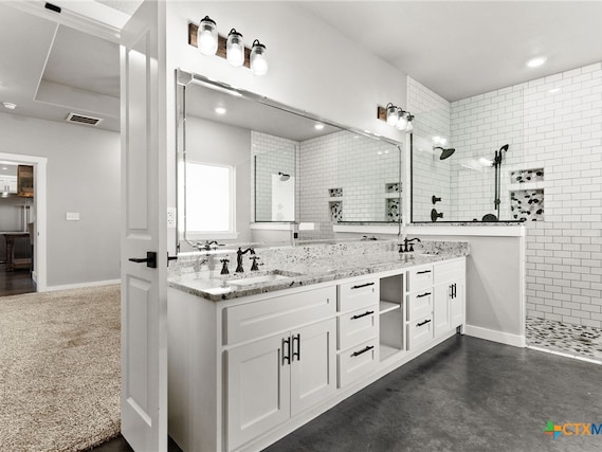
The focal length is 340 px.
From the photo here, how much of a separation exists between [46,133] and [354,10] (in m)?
4.84

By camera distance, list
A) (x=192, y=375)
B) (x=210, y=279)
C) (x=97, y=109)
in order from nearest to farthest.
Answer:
(x=192, y=375), (x=210, y=279), (x=97, y=109)

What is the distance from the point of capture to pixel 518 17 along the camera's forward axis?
2983 millimetres

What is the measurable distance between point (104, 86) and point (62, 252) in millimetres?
2623

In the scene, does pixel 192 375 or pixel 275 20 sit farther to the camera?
pixel 275 20

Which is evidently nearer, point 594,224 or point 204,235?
point 204,235

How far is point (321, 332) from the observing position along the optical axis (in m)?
1.90

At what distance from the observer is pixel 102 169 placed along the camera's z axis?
18.3 feet

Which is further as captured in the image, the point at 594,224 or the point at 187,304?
the point at 594,224

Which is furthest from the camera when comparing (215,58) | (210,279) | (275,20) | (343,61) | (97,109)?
(97,109)

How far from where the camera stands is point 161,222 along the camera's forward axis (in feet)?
4.48

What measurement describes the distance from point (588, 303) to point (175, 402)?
4.34 meters

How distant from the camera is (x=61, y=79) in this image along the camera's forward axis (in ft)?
14.0

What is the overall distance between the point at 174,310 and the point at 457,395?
1877 mm

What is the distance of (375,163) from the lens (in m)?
3.62

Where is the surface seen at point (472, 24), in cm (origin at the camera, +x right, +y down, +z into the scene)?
(154, -181, 309)

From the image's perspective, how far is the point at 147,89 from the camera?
145 centimetres

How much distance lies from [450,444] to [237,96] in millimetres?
2402

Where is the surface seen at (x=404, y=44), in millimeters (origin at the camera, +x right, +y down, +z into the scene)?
(1033, -1805, 3411)

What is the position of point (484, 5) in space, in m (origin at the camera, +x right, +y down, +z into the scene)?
(1.51, -1.82, 2.84)

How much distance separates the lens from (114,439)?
1.74 meters

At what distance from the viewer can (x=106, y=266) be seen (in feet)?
18.5

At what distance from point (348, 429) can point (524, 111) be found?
168 inches
